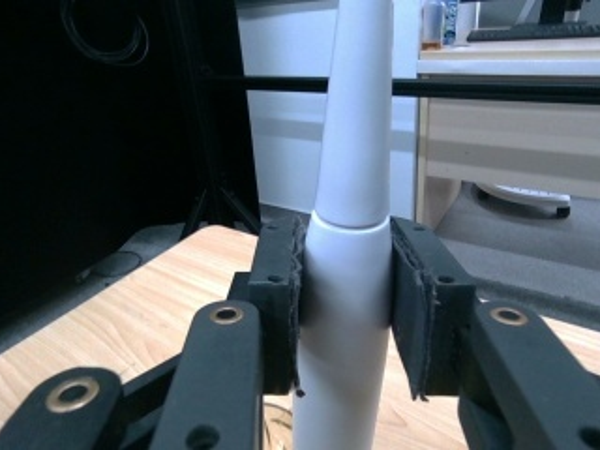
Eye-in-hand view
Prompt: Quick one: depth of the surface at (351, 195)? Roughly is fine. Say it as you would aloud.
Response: eight centimetres

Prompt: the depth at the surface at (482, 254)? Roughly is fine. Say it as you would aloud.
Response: one hundred forty-six centimetres

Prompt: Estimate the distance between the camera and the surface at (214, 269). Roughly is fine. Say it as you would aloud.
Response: fifty-six centimetres

